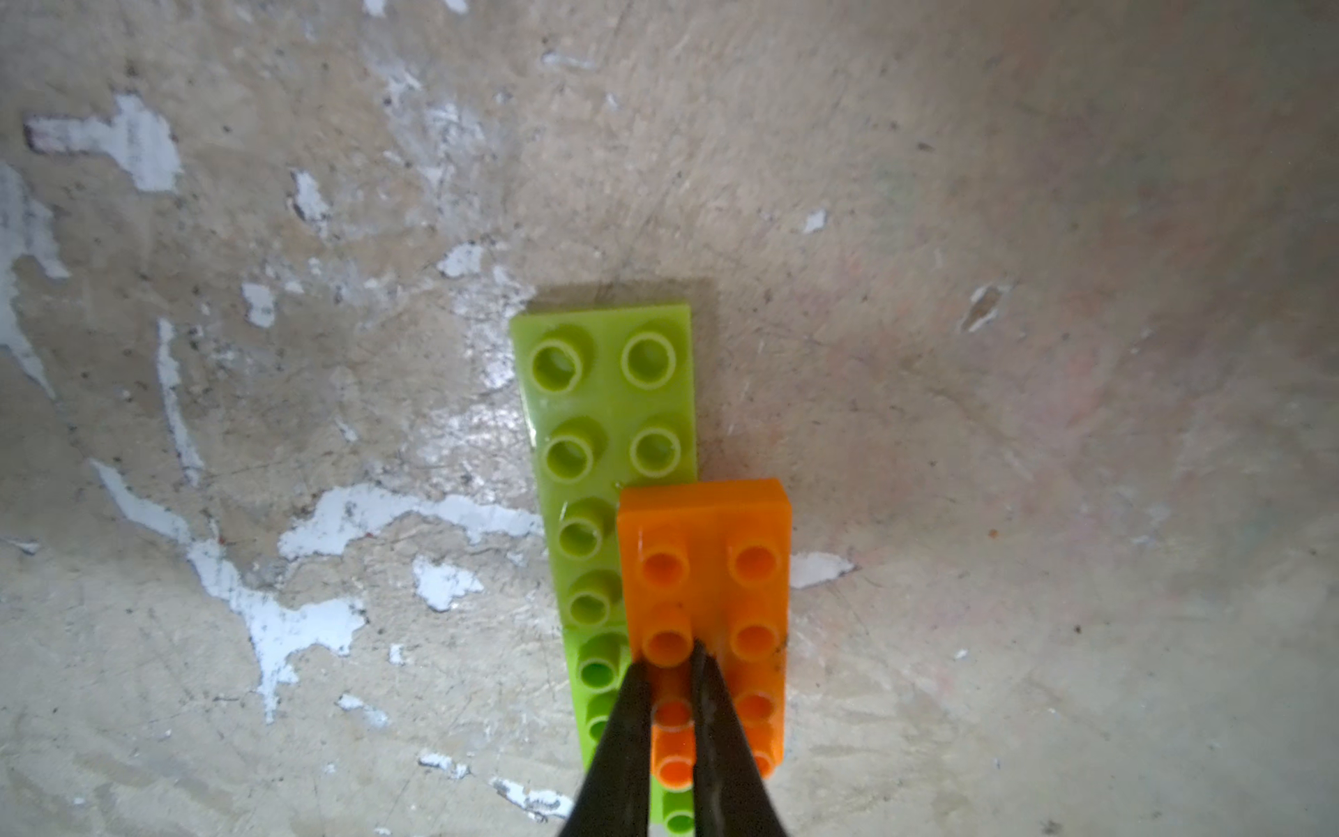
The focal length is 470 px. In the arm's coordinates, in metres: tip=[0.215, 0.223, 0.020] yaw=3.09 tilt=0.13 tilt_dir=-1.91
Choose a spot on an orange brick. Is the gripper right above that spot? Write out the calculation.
Orange brick: at (707, 580)
Going straight down, the gripper lands at: (669, 685)
Gap right in the image ≈ 0.007 m
Gap up in the image ≈ 0.024 m
Image right, in the arm's axes = (cos(yaw), sin(yaw)) = (cos(3.09), sin(3.09)) = (-0.999, 0.052)
Image up, in the arm's axes = (-sin(yaw), cos(yaw)) = (-0.052, -0.999)
Move = gap right · image right + gap up · image up = 0.007 · (-0.999, 0.052) + 0.024 · (-0.052, -0.999) = (-0.008, -0.024) m
New position = tip + move = (0.215, 0.223) + (-0.008, -0.024) = (0.207, 0.199) m
Length of the move = √((-0.008)² + (-0.024)²) = 0.025 m
Lined up (within 0.02 m)? 0.025 ≥ 0.02, so no
